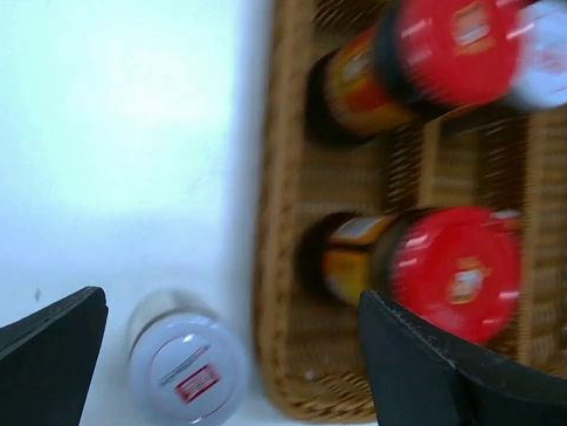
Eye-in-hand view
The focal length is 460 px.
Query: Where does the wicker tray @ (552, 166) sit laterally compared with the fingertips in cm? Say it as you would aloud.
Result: Right: twenty-six centimetres.
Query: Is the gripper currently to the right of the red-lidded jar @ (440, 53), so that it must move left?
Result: No.
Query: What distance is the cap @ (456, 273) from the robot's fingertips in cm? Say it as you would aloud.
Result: Twelve centimetres.
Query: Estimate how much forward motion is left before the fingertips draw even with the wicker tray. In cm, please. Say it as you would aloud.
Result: Twenty-two centimetres.
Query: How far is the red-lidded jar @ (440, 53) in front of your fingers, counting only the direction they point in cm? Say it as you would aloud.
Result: Eleven centimetres.
